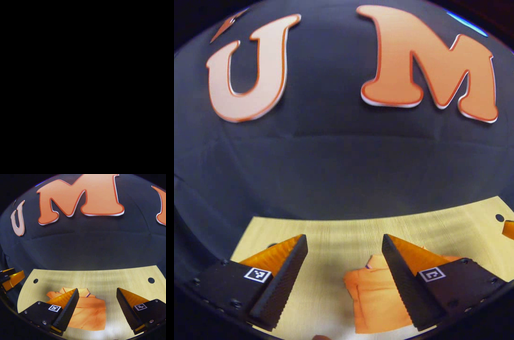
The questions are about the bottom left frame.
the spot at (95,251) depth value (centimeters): 36.1
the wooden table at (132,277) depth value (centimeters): 36.0
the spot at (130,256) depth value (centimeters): 34.4
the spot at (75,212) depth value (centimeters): 22.9
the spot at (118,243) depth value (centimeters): 30.3
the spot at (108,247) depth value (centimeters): 33.2
